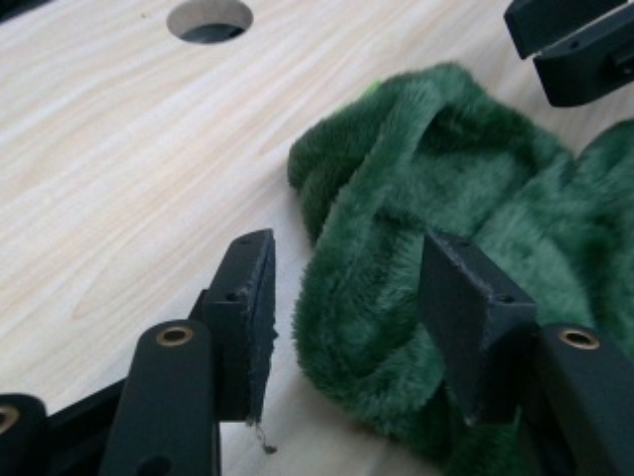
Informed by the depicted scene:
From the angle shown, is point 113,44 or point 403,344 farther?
point 113,44

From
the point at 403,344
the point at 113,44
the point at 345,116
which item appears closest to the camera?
the point at 403,344

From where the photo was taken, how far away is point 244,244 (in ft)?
0.32

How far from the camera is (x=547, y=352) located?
6.6 centimetres

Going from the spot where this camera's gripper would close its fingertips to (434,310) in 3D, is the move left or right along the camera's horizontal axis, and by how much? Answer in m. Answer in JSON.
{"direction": "right", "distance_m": 0.018}

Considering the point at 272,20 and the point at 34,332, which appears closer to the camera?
the point at 34,332

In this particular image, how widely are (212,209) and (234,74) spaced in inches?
3.44

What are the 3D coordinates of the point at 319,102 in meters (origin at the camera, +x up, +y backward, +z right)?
(0.068, -0.216, 0.001)

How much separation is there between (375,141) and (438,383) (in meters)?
0.07

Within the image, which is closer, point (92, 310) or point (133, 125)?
point (92, 310)

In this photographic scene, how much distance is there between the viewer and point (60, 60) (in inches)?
8.96

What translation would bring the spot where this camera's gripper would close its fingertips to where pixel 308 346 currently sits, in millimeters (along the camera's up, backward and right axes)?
(-23, -10, -11)

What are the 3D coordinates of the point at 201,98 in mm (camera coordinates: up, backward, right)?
(70, -215, -58)

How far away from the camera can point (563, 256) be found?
124mm

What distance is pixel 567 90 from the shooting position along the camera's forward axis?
0.486 feet

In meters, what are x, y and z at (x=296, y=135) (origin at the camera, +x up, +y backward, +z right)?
(0.048, -0.202, -0.010)

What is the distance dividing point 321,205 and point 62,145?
0.422 ft

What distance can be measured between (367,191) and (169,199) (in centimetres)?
9.4

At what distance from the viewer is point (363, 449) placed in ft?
0.43

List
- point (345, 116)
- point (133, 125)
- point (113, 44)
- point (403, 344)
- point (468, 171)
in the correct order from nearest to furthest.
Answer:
point (403, 344)
point (345, 116)
point (468, 171)
point (133, 125)
point (113, 44)

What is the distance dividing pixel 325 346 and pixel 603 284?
7.7 cm

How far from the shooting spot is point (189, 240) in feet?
0.56

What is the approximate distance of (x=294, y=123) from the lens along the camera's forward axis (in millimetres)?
206

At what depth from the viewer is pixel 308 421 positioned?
0.14 meters

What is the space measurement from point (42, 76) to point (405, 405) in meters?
0.24

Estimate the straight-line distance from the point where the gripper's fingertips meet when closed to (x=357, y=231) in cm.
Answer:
1.7

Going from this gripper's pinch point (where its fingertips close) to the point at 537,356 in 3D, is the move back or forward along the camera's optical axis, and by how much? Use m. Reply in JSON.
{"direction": "back", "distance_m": 0.046}
